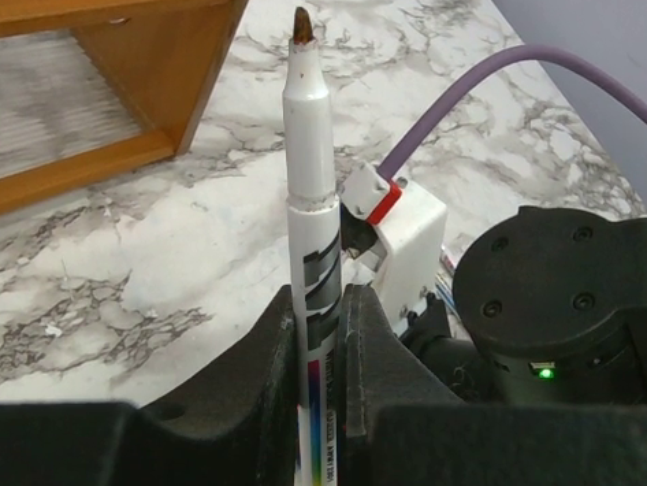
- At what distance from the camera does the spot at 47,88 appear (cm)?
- 42.0 centimeters
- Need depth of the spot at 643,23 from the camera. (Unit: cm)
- 68.3 centimeters
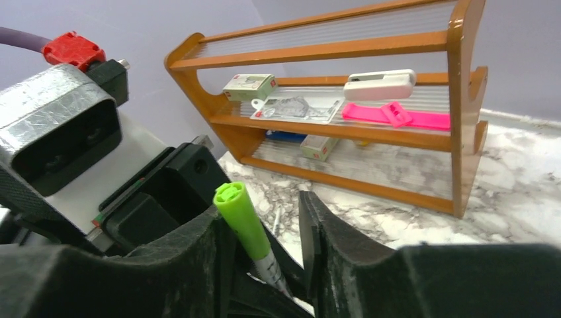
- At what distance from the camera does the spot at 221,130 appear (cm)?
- 64.7 centimeters
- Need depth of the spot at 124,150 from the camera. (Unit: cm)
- 14.4 centimeters
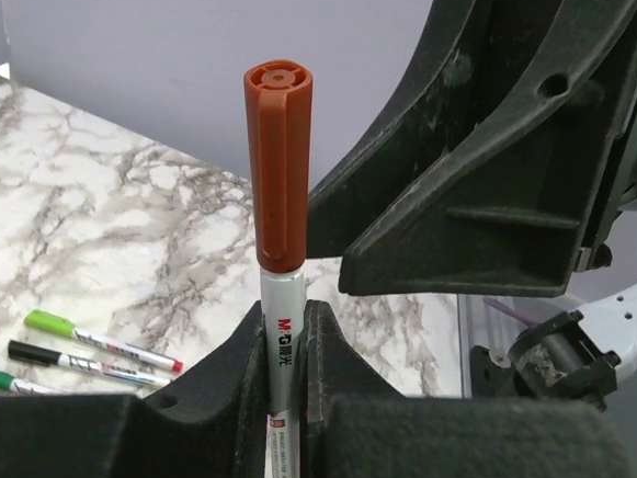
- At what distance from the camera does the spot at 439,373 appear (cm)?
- 54.0 centimeters
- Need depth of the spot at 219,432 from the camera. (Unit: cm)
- 6.0 centimeters
